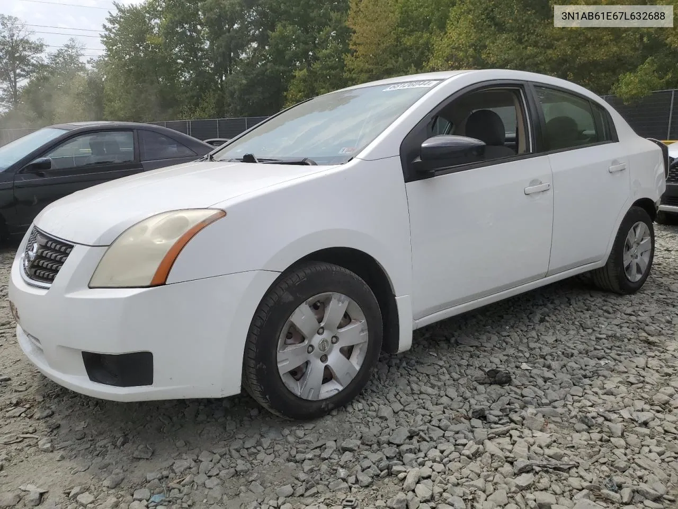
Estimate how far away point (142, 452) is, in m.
2.42
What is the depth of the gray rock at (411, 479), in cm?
218.9
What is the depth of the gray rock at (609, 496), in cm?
206.4
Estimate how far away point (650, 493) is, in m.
2.08
